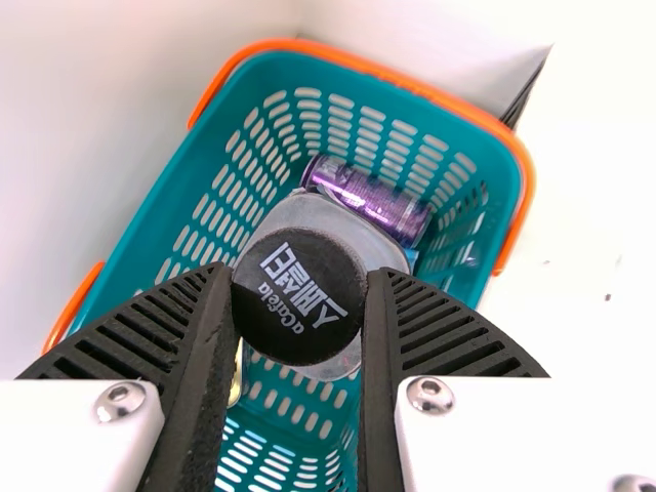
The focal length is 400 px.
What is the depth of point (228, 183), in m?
0.393
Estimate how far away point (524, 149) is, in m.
0.318
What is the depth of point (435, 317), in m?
0.098
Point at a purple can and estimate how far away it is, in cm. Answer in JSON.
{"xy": [395, 210], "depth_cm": 44.9}
